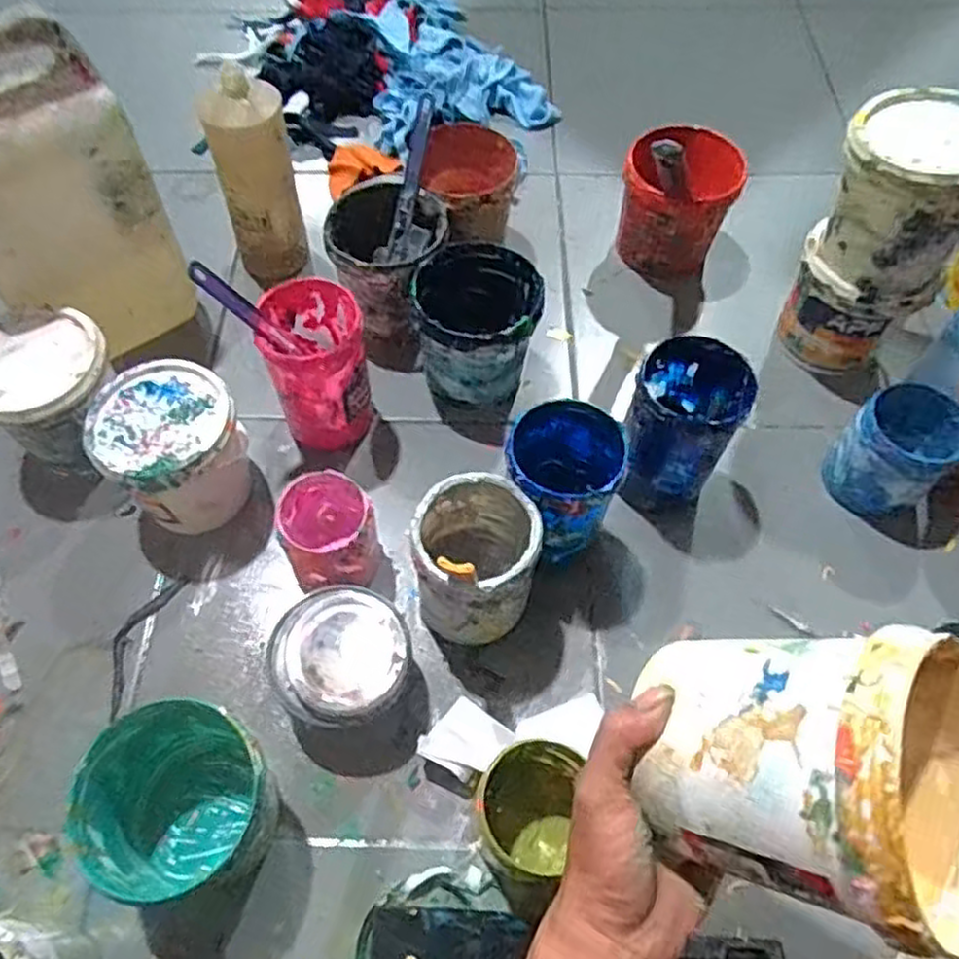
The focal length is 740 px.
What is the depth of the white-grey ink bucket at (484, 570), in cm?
63.2
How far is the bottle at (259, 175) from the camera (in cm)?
80.5
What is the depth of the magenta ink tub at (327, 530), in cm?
66.9
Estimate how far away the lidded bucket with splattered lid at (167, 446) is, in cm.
69.6
